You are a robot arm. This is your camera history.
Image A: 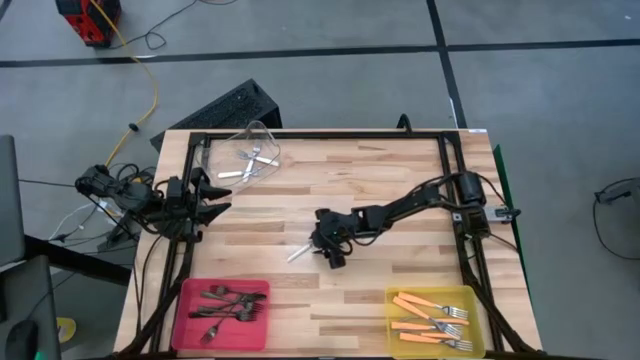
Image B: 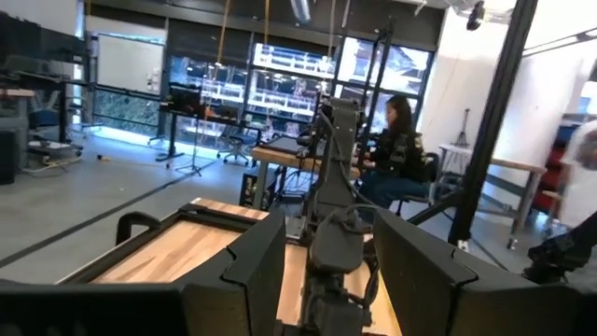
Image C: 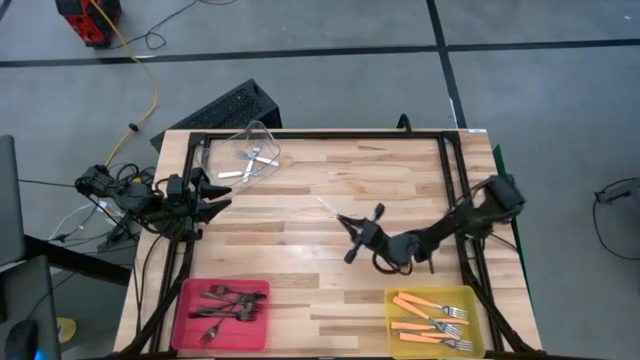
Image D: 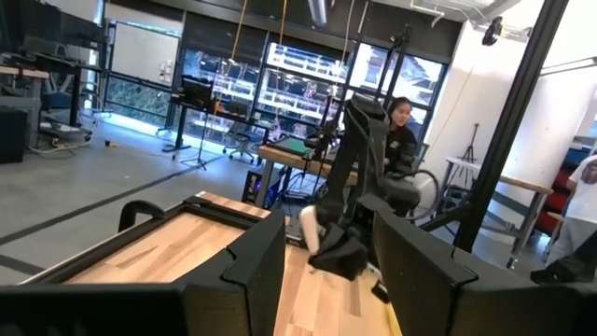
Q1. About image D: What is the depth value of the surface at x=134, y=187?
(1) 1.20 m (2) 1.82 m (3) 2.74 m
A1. 3

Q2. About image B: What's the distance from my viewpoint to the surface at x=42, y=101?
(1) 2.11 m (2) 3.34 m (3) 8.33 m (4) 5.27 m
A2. 2

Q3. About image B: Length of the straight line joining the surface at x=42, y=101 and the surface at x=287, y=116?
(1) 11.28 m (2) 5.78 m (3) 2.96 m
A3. 3

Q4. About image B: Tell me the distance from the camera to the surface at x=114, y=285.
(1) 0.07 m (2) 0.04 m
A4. 2

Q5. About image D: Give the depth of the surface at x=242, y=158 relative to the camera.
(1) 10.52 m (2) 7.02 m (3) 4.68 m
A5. 3

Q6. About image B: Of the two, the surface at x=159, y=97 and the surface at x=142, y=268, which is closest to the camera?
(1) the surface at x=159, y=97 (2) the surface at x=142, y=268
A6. 2

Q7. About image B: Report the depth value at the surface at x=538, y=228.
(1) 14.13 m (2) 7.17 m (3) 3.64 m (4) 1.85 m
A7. 3

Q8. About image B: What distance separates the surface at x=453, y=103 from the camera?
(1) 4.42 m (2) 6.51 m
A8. 1

